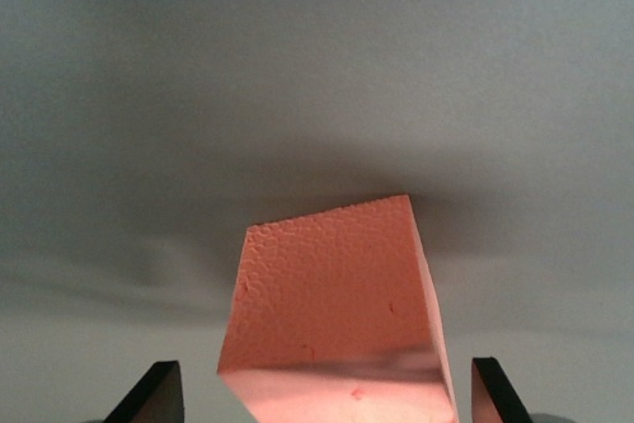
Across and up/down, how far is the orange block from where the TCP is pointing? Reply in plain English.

Shift it 0.3 cm to the right and 1.8 cm up.

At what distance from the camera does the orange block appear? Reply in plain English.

Looks like 13.0 cm.

